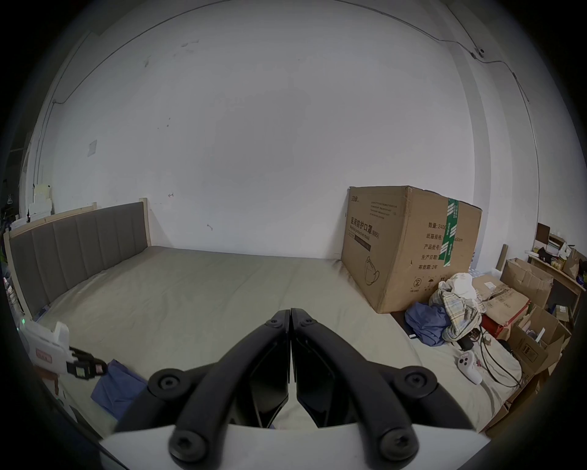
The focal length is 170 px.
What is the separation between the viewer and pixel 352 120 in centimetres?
97.0

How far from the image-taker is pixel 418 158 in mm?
1026

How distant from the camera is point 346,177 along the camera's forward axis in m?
1.074

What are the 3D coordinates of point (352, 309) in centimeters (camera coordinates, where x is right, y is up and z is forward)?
(23.7, -29.9, 63.4)

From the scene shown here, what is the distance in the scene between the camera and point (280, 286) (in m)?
0.779

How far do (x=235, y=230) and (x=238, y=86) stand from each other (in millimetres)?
1046

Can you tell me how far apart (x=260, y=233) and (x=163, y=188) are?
0.842 m

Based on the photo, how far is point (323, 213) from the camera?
1.132 metres

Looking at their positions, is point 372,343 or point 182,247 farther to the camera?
point 182,247

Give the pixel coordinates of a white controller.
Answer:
[468,365]

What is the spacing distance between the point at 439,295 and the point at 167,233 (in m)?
1.693

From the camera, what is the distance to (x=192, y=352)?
36.1 cm

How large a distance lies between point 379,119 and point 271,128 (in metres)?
0.769

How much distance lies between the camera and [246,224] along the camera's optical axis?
3.716 ft

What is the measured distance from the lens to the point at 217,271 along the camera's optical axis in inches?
33.90

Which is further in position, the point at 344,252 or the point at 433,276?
the point at 344,252

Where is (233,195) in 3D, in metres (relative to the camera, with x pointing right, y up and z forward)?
(-0.398, 0.263, 1.085)

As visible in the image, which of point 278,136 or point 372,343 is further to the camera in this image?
point 278,136
